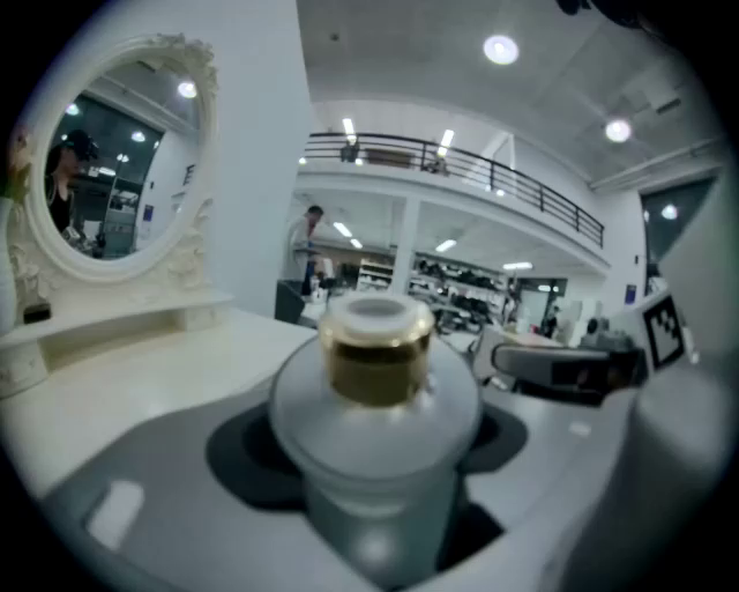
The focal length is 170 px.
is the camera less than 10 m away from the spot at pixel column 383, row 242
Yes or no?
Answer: Yes
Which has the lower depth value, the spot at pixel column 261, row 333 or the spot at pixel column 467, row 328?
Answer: spot at pixel column 261, row 333
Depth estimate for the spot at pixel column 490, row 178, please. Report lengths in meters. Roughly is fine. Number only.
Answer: 2.4
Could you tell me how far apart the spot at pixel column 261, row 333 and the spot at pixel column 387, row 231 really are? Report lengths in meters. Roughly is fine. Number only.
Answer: 4.4
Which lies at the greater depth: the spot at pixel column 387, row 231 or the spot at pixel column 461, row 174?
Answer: spot at pixel column 387, row 231
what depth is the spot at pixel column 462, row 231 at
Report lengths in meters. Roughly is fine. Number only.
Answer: 3.2
